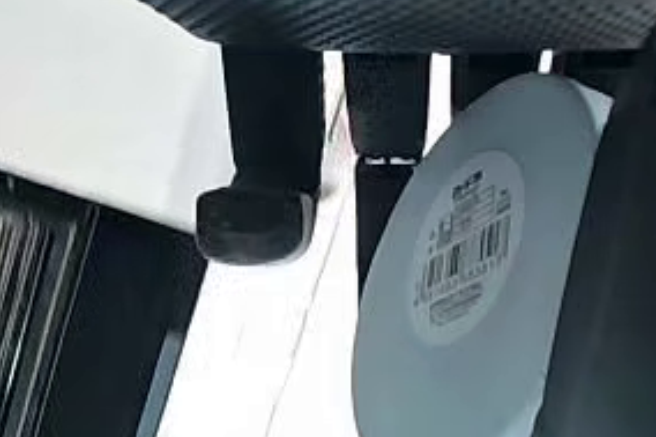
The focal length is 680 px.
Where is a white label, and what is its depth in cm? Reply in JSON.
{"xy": [474, 220], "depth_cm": 9.7}
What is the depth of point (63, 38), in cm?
50.0
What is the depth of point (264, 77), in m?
0.127
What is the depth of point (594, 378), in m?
0.061
